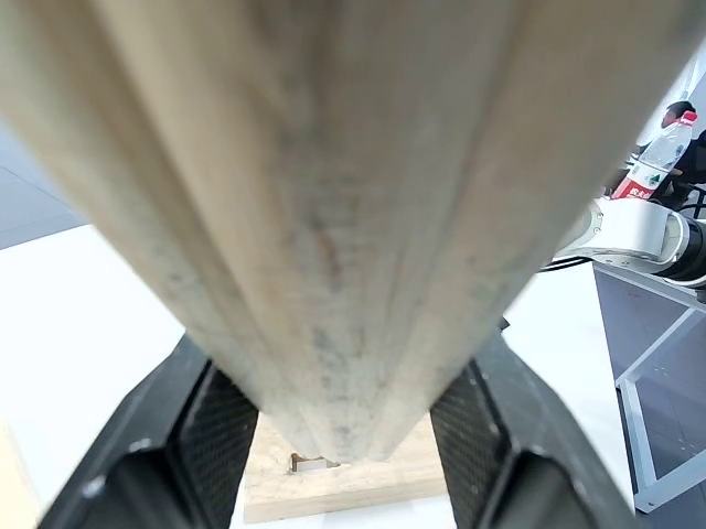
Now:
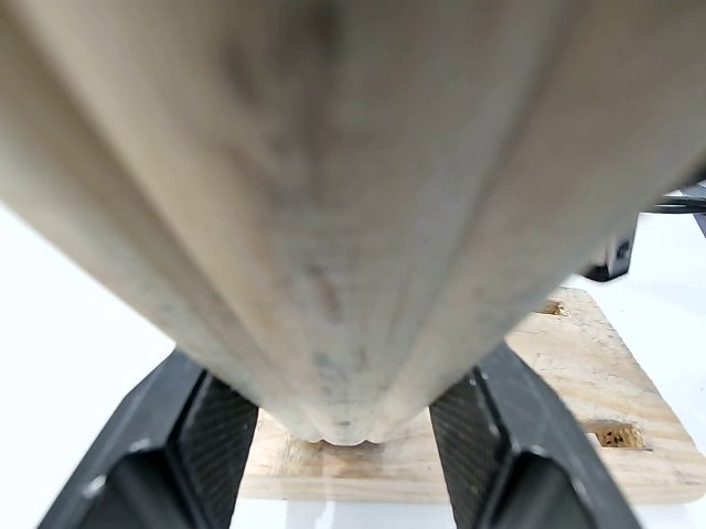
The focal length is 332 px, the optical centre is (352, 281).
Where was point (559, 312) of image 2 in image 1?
hidden
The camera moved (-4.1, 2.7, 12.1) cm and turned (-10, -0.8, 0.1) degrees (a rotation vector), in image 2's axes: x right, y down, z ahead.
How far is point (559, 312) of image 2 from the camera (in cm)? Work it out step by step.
Match in image 1: hidden, so can't triangulate
Depth ≈ 17.8 cm
